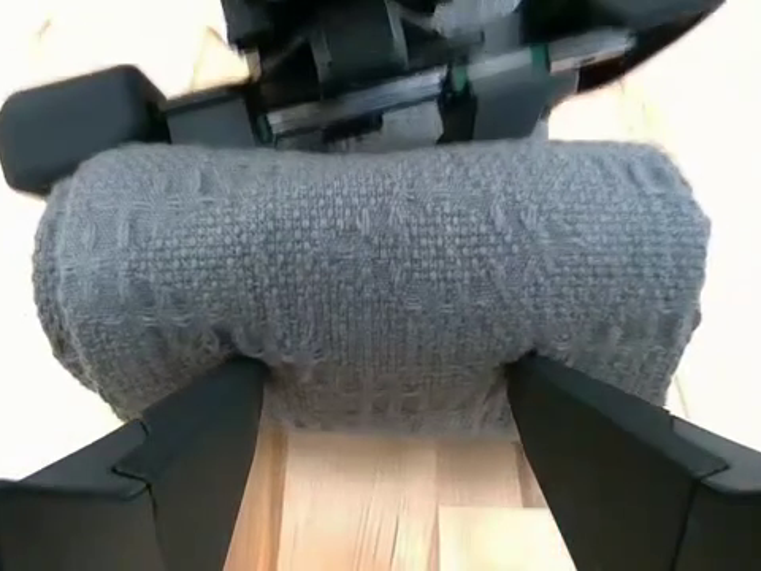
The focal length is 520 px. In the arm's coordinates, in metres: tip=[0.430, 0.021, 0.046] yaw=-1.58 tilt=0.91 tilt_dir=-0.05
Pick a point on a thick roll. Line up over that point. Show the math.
Thick roll: at (371, 272)
Spot straight below the gripper: (396, 374)
Offset right in the picture ≈ -0.007 m
Offset up in the picture ≈ 0.009 m
Picture right, in the arm's axes = (cos(yaw), sin(yaw)) = (cos(-1.58), sin(-1.58)) = (-0.009, -1.000)
Picture up, in the arm's axes = (-sin(yaw), cos(yaw)) = (1.000, -0.009)
Move = offset right · picture right + offset up · picture up = -0.007 · (-0.009, -1.000) + 0.009 · (1.000, -0.009) = (0.009, 0.007) m
Target = tip + move = (0.430, 0.021) + (0.009, 0.007) = (0.439, 0.028) m
Distance to move = √(0.009² + 0.007²) = 0.011 m
Lined up before the move (within 0.02 m)? 0.011 < 0.02, so yes
